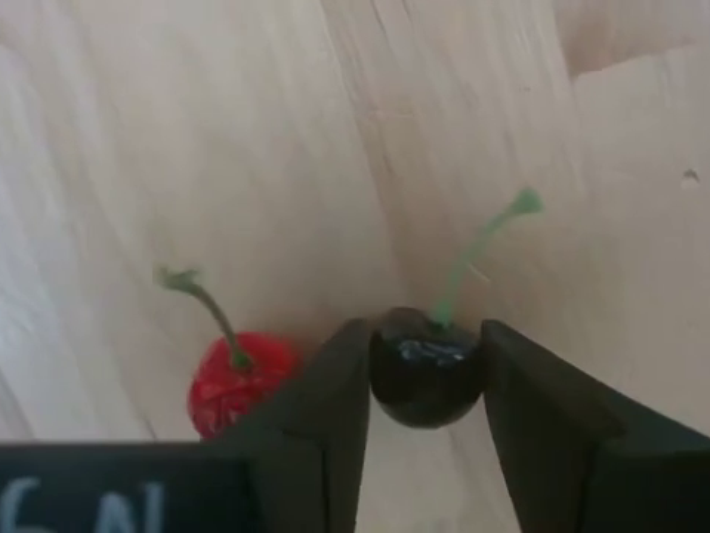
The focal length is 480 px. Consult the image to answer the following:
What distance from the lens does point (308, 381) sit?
0.238ft

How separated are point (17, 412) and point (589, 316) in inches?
5.44

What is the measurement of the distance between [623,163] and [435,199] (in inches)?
1.71

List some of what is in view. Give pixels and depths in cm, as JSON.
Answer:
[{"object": "dark cherry", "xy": [425, 376], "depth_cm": 9.5}, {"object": "red cherry", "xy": [231, 388], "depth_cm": 9.9}]

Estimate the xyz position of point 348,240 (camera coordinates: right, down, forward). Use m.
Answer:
(-0.001, -0.006, 0.109)

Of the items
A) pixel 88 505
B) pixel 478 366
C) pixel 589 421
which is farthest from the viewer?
pixel 478 366

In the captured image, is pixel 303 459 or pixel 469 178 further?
pixel 469 178

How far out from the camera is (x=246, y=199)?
0.352ft

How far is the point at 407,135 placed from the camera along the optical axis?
0.104m

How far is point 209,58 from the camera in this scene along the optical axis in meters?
0.101

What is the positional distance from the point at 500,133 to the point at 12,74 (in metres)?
0.103

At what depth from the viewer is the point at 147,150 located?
0.346 ft

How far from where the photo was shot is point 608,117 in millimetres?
102

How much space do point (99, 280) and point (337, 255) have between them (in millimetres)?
54

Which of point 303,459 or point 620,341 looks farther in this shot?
point 620,341

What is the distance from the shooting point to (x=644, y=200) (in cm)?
10.6

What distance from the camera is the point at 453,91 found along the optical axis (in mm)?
102

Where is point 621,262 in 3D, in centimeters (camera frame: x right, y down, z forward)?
(6.3, -0.1, 10.9)
